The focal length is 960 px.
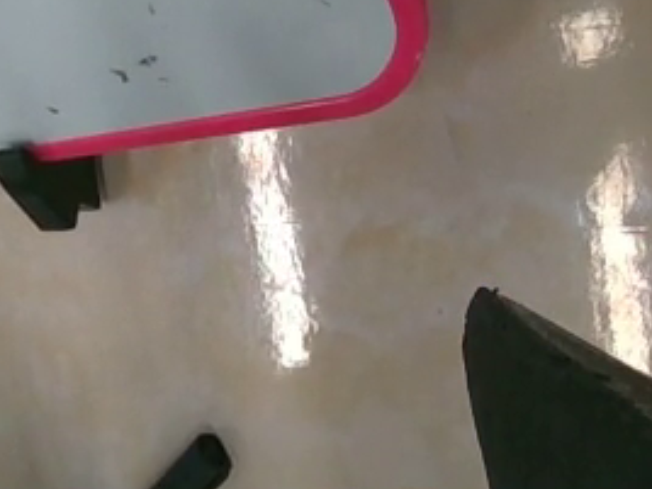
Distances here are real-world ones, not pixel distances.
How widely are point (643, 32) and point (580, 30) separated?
1.3 cm

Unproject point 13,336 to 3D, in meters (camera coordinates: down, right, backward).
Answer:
(0.032, -0.108, -0.321)

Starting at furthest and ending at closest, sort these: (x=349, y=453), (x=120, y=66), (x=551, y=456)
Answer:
1. (x=349, y=453)
2. (x=120, y=66)
3. (x=551, y=456)

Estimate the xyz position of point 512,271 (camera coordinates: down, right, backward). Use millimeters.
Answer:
(6, 43, -233)

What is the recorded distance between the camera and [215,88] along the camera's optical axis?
212 millimetres

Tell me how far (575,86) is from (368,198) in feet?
0.19

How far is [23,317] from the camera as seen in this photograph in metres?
0.32

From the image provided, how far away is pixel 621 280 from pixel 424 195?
0.05m

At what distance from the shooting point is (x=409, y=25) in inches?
7.22

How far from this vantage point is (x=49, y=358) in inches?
12.40

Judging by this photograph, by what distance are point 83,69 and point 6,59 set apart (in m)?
0.02

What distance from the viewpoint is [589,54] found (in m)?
0.21

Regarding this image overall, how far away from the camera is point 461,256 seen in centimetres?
23.8

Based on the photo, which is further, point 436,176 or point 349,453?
point 349,453

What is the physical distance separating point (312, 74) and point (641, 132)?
0.235 ft

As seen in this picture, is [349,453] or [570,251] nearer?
[570,251]

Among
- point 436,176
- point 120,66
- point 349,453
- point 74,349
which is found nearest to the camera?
point 120,66

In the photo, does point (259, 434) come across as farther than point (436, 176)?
Yes

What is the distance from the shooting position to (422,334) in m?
0.25

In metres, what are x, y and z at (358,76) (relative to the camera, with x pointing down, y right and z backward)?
(-0.035, 0.006, -0.197)

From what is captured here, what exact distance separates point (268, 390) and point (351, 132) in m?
0.08

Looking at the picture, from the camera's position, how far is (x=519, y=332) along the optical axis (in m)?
0.13

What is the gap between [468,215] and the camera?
0.23 meters
